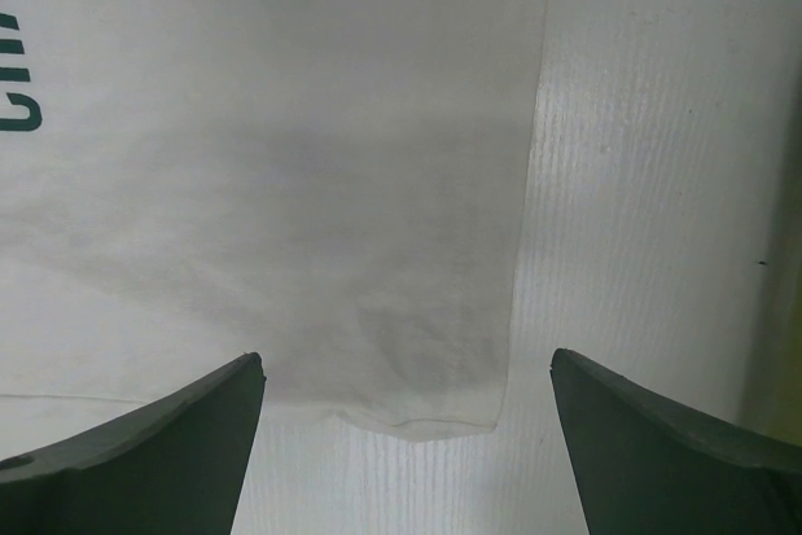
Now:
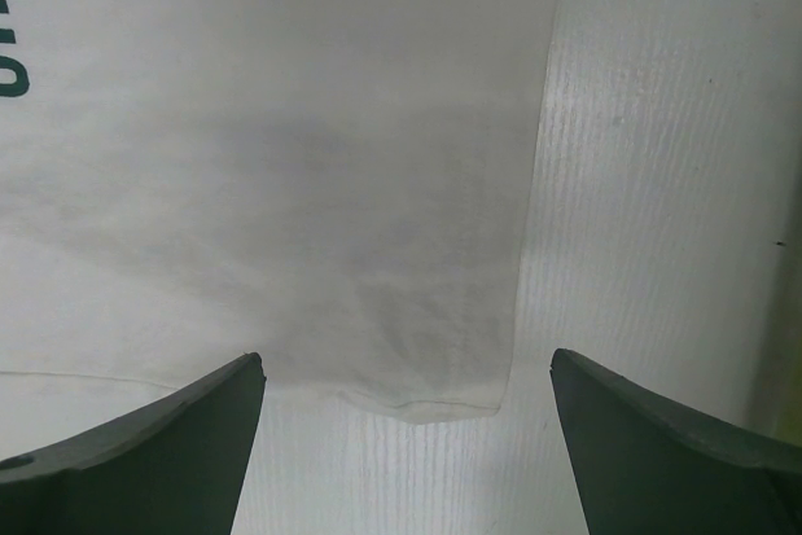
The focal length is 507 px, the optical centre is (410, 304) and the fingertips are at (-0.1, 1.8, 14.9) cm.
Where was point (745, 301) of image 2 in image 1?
[731, 318]
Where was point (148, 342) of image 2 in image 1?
[152, 365]
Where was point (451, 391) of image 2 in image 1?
[449, 410]
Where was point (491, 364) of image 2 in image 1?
[487, 383]
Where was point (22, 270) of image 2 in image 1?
[32, 296]
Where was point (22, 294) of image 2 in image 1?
[31, 319]
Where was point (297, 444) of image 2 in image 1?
[299, 464]
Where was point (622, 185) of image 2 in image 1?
[610, 210]
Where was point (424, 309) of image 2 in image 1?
[421, 331]
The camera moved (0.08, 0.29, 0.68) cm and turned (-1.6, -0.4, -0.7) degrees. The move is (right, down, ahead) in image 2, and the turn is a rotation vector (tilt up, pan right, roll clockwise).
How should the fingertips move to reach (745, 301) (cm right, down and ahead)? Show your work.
Match in image 1: (731, 318)
Lens distortion: small
Corrected for the turn = (731, 318) rotated by (1.6, 0.4, 0.7) degrees = (736, 308)
Disparity in x = 736 − 745 = -9 px, too small to triangulate
Depth ≈ 20.5 cm
Right of the camera ≈ 13.7 cm
Down from the camera ≈ -0.2 cm
Offset = (right, down, depth) − fingertips = (13.7, -0.2, 20.5) − (-0.1, 1.8, 14.9) = (13.8, -2.0, 5.6) cm
Between the fingers? no
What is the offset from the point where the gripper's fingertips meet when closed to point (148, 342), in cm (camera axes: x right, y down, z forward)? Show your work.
Match in image 1: (152, 365)
Lens distortion: small
Corrected for the turn = (152, 365) rotated by (1.6, 0.4, 0.7) degrees = (157, 347)
Disparity in x = 157 − 148 = 9 px, too small to triangulate
Depth ≈ 21.5 cm
Right of the camera = (x − centre x) × depth / focal length = (148 − 410) × 21.5 / 507 = -11.1 cm
Down from the camera = (y − centre y) × depth / focal length = (342 − 304) × 21.5 / 507 = 1.6 cm
Offset = (right, down, depth) − fingertips = (-11.1, 1.6, 21.5) − (-0.1, 1.8, 14.9) = (-11.0, -0.2, 6.6) cm
Between the fingers? no
